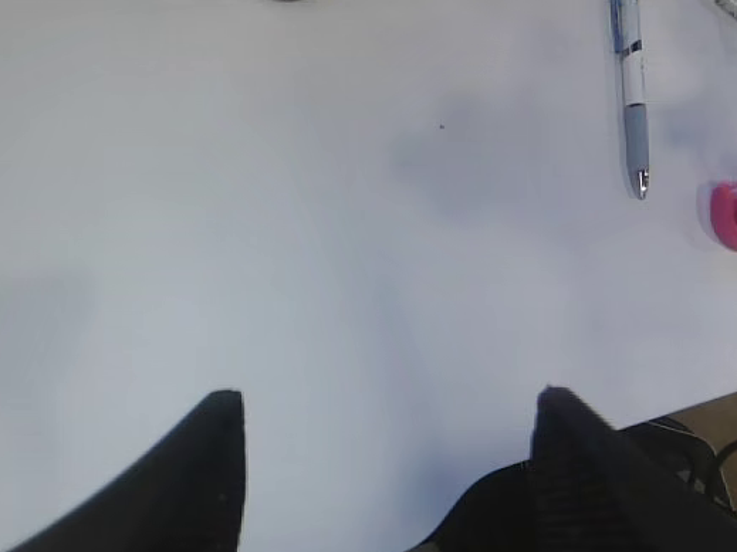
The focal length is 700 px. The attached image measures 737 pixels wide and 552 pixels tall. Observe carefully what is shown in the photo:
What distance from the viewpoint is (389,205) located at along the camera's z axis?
39.4 cm

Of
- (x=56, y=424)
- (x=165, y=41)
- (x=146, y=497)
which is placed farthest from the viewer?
(x=165, y=41)

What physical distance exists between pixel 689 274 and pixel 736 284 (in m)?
0.028

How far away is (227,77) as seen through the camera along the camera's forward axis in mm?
395

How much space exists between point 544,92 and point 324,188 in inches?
5.63

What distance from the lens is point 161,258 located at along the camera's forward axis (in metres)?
0.379

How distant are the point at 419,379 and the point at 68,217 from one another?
8.19 inches

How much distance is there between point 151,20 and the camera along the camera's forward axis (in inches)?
15.57

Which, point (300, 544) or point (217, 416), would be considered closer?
point (217, 416)

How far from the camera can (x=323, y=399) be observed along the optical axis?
0.377 meters

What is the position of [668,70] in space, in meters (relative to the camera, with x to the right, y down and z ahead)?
(0.181, -0.124, 0.419)

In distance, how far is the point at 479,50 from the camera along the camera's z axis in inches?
16.16

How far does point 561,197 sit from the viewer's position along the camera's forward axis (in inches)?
15.87

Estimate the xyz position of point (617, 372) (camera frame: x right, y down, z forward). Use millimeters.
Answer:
(139, 54, 393)

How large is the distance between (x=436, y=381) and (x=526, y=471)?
0.224ft

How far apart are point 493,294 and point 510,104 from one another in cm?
11.3

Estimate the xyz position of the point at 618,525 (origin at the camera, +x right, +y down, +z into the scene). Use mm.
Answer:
(30, 30, 86)

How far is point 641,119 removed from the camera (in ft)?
1.321

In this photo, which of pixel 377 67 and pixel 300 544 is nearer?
pixel 300 544

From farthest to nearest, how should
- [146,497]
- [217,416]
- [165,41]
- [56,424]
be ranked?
1. [165,41]
2. [56,424]
3. [217,416]
4. [146,497]

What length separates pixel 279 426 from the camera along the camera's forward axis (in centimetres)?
37.4

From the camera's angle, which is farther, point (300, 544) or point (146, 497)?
point (300, 544)

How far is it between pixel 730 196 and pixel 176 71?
1.053 feet
